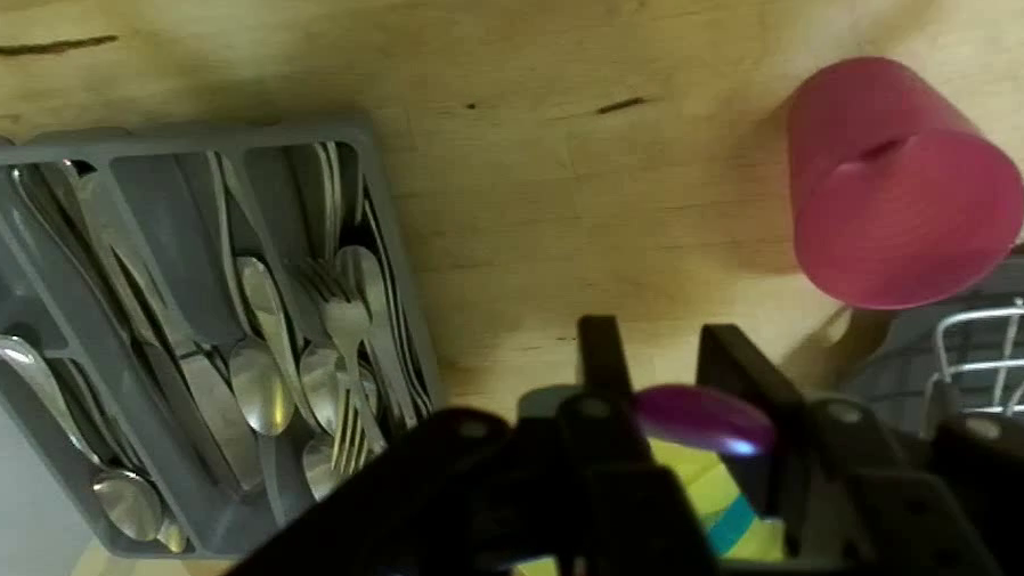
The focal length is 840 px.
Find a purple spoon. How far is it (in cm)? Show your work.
Pixel: (690, 415)
Edge pixels: (698, 449), (711, 388)
Span in pixels = sqrt((711 - 698)**2 + (449 - 388)**2) = 62 px
Actual span ~ 1.1 cm
Depth = focal length * actual span / span in pixels = 840 * 1.1 / 62 = 14.9 cm
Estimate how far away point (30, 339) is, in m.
0.436
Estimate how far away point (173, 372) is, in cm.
47.5
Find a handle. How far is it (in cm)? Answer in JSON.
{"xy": [11, 347], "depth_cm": 43.5}
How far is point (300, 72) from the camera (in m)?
0.374
